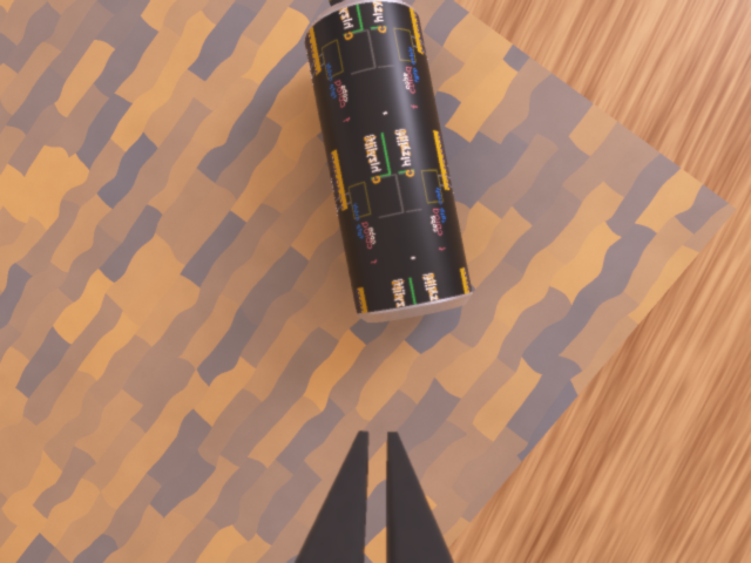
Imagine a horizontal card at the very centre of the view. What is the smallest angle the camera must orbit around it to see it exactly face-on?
approximately 6 deg

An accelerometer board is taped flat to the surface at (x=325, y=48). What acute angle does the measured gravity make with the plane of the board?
approximately 54 deg

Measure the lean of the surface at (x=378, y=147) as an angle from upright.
approximately 88 deg

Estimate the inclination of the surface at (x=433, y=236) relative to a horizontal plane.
approximately 32 deg

